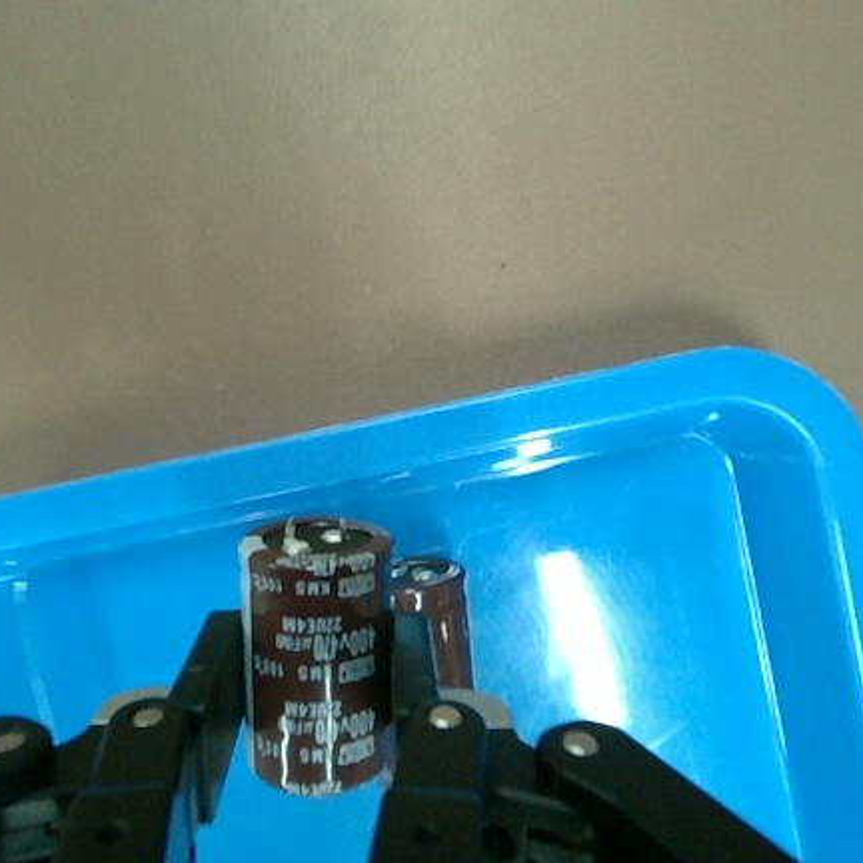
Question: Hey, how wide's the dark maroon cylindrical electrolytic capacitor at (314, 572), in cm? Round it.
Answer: I'd estimate 3 cm.

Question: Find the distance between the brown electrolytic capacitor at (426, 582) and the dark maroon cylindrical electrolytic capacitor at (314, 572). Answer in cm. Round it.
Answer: approx 7 cm

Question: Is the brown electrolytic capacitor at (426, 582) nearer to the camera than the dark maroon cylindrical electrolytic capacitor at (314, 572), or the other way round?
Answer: That would be the dark maroon cylindrical electrolytic capacitor.

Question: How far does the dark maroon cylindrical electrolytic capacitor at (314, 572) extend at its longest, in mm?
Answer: I make the dark maroon cylindrical electrolytic capacitor at (314, 572) about 51 mm.

